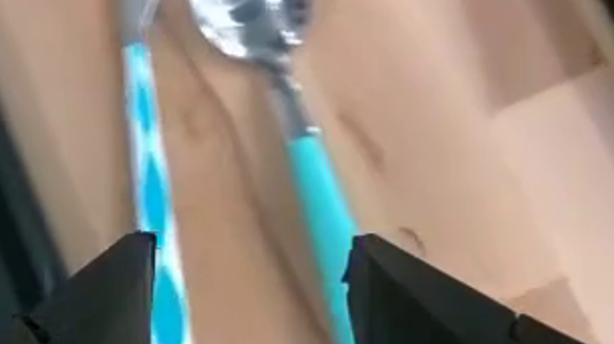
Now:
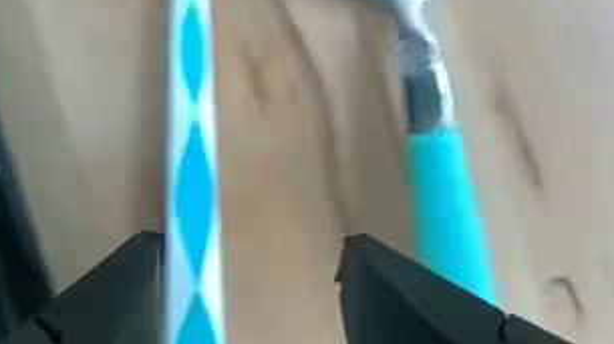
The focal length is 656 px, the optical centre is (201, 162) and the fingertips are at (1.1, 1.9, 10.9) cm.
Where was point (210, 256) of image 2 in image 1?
[168, 242]
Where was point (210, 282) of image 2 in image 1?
[171, 259]
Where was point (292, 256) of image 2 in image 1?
[225, 238]
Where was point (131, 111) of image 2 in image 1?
[108, 158]
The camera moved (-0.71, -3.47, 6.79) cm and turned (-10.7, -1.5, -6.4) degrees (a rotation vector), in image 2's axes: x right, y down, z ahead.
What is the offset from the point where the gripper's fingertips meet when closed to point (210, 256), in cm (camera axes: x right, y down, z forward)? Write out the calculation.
In image 1: (168, 242)
Lens distortion: small
Without the rotation = (168, 242) rotated by (10.7, 1.5, 6.4) degrees = (184, 116)
Disparity in y = 116 - 256 = -140 px
Pixels from centre = 116 - 162 = -46 px
Depth = (focal length * move down - pixels from centre * move ahead) / disparity = (656 * (-3.47) - (-46) * 6.79) / (-140) = (-2276.32 - (-312.34)) / (-140) = -1963.98 / (-140) = 14.0 cm
Right of the camera = (x - centre x) * depth / focal length = (210 - 201) * 14.0 / 656 = 0.2 cm
Down from the camera = (y - centre y) * depth / focal length = (256 - 162) * 14.0 / 656 = 2.0 cm
Offset = (right, down, depth) - fingertips = (0.2, 2.0, 14.0) - (1.1, 1.9, 10.9) = (-0.9, 0.1, 3.1) cm
If I closed now, would that point be between the fingertips? no
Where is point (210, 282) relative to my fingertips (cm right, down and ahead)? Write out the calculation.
In image 1: (171, 259)
Lens distortion: small
Without the rotation = (171, 259) rotated by (10.7, 1.5, 6.4) degrees = (185, 133)
Disparity in y = 133 - 282 = -149 px
Pixels from centre = 133 - 162 = -29 px
Depth = (focal length * move down - pixels from centre * move ahead) / disparity = (656 * (-3.47) - (-29) * 6.79) / (-149) = (-2276.32 - (-196.91)) / (-149) = -2079.41 / (-149) = 14.0 cm
Right of the camera = (x - centre x) * depth / focal length = (210 - 201) * 14.0 / 656 = 0.2 cm
Down from the camera = (y - centre y) * depth / focal length = (282 - 162) * 14.0 / 656 = 2.6 cm
Offset = (right, down, depth) - fingertips = (0.2, 2.6, 14.0) - (1.1, 1.9, 10.9) = (-0.9, 0.7, 3.1) cm
If I closed now, would that point be between the fingertips? no
